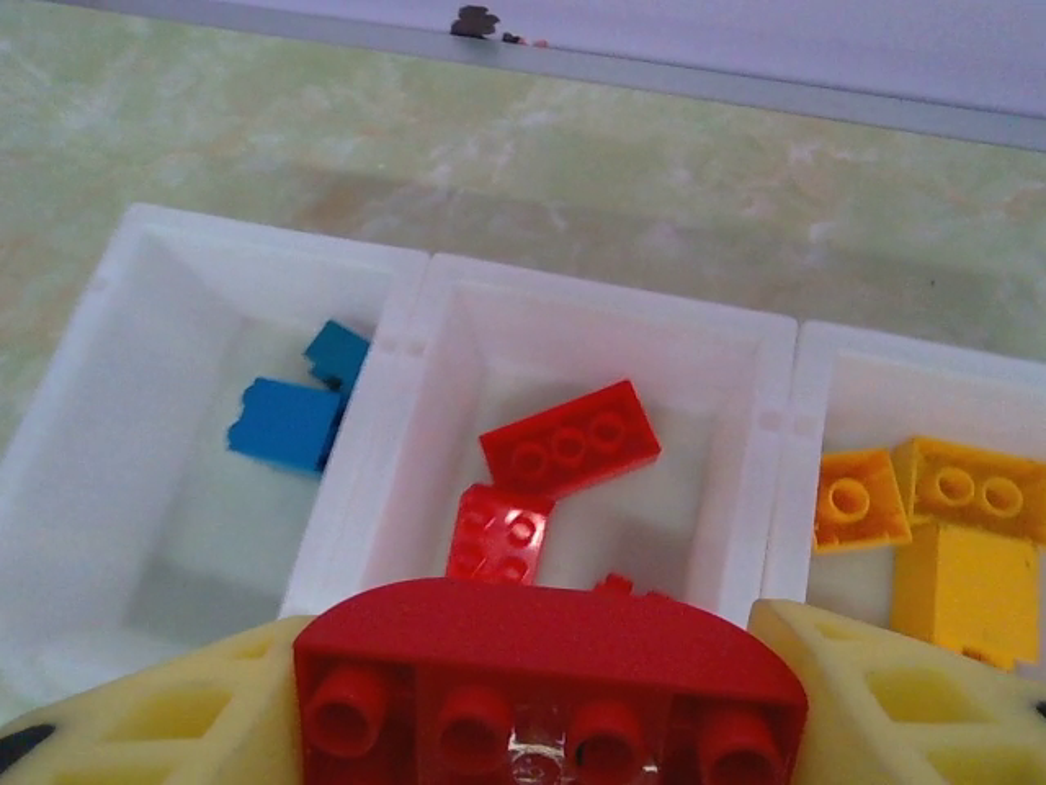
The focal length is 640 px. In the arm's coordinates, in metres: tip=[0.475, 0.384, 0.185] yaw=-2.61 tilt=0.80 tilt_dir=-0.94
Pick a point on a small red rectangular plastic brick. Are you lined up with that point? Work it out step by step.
Small red rectangular plastic brick: at (594, 437)
Spot straight below the gripper: (539, 643)
Offset right in the image ~ 0.009 m
Offset up in the image ~ 0.072 m
Image right, in the arm's axes = (cos(yaw), sin(yaw)) = (cos(-2.61), sin(-2.61)) = (-0.862, -0.507)
Image up, in the arm's axes = (-sin(yaw), cos(yaw)) = (0.507, -0.862)
Move = offset right * image right + offset up * image up = 0.009 * (-0.862, -0.507) + 0.072 * (0.507, -0.862) = (0.029, -0.067) m
Target = tip + move = (0.475, 0.384) + (0.029, -0.067) = (0.504, 0.317) m
Length of the move = sqrt(0.029**2 + (-0.067)**2) = 0.073 m
Lined up (within 0.02 m)? 0.073 >= 0.02, so no
